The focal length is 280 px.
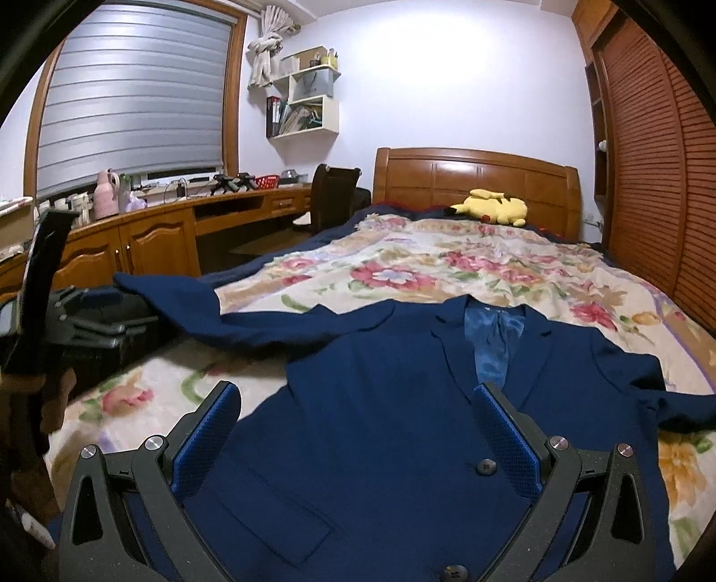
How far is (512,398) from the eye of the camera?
23.9 centimetres

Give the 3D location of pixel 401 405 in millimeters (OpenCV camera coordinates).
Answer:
(46, 96, 247)

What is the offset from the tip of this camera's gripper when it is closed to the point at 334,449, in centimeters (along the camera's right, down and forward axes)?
(-1.5, 7.9, 6.9)

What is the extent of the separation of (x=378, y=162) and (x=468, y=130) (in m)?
0.68

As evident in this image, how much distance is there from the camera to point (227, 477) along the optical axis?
163 millimetres

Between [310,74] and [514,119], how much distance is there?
1502 millimetres

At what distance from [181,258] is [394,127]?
160.3 centimetres

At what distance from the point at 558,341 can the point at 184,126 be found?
2.04m

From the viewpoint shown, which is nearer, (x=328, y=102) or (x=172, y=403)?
(x=172, y=403)

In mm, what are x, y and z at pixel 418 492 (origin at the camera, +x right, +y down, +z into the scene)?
(45, 130, 156)

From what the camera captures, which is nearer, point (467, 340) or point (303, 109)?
point (467, 340)

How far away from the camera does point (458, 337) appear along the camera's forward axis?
0.36 m

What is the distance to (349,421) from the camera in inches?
8.96

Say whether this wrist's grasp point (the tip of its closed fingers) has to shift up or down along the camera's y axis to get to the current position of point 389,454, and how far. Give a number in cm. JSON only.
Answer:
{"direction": "down", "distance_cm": 8.0}

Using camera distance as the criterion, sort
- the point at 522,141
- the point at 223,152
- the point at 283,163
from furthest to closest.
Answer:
the point at 283,163, the point at 223,152, the point at 522,141

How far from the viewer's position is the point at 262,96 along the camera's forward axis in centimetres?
164.5

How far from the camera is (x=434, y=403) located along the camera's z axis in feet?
0.81

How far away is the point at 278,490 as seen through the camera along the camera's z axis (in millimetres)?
159

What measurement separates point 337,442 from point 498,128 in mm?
1949

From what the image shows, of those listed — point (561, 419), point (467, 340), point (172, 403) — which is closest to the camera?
point (561, 419)

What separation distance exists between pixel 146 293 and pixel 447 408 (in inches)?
17.18

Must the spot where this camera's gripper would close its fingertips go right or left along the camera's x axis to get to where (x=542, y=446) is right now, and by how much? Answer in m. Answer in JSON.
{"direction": "right", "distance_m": 0.055}

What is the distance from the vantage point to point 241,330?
1.039ft

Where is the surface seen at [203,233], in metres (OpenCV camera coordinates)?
(-0.732, -0.346, 1.188)

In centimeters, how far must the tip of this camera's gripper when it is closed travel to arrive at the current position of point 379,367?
17.5

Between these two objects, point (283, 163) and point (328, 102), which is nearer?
point (328, 102)

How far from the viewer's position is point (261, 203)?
1515mm
